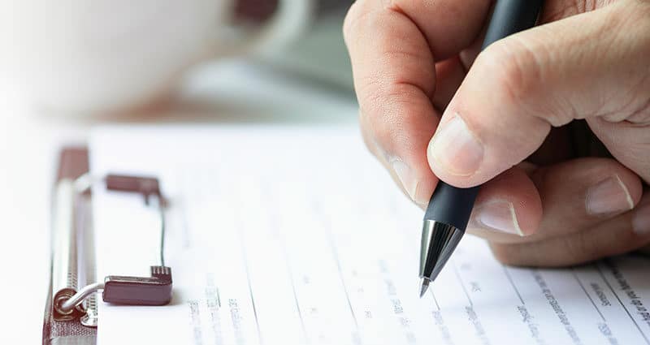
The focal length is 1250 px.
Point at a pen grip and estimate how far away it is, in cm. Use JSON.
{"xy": [451, 204], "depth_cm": 25.6}
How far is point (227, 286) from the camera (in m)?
0.267
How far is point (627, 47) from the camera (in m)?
0.235
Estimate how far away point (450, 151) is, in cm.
24.6
